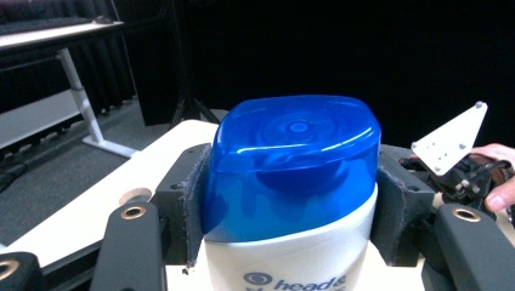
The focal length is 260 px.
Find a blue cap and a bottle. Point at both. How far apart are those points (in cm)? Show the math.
Blue cap: at (295, 152), depth ≈ 6.8 cm
Bottle: at (290, 195), depth ≈ 7.0 cm
Gap across the image ≈ 1.2 cm
Depth gap = 7.0 − 6.8 = 0.2 cm
Straight-line distance = √(gap across the image² + depth gap²) = √(1.2² + 0.2²) = 1.2 cm
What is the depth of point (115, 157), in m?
1.622
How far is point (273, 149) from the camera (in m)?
0.069
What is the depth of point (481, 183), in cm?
27.9
